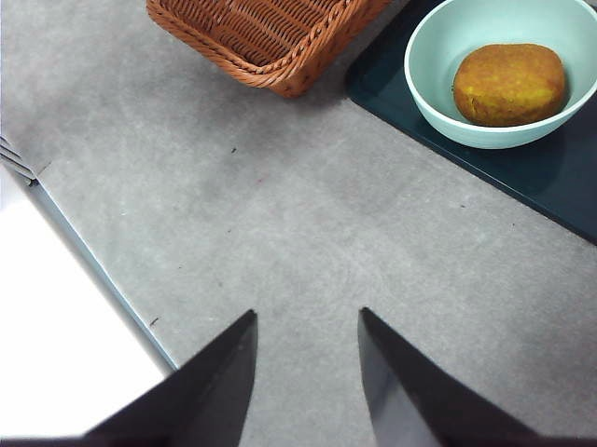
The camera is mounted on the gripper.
Question: camera image wise should i go up or down to be aiming at the golden fruit at x=509, y=85
Answer: up

Question: Are my finger tips less than 49 centimeters off from the mint-teal bowl at x=425, y=56?
Answer: yep

Question: What lateral offset do the fingertips have to make up to be aligned with the golden fruit at x=509, y=85? Round it.
Answer: right by 13 centimeters

Question: What distance along the pointing axis separates the jaws from the golden fruit at x=509, y=85? Round it.
Answer: 18 centimeters

